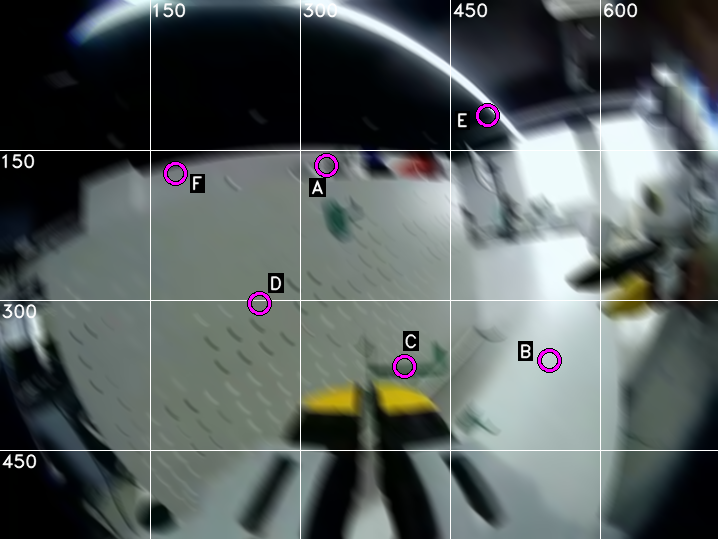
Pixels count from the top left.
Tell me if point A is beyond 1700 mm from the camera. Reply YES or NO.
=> YES.
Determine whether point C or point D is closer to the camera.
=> Point D sits closer.
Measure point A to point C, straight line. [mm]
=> Roughly 2827 mm.
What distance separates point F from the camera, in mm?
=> Roughly 1873 mm.
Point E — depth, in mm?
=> I'd estimate 3256 mm.
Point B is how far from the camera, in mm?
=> Roughly 318 mm.
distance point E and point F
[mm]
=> Around 5016 mm, point to point.
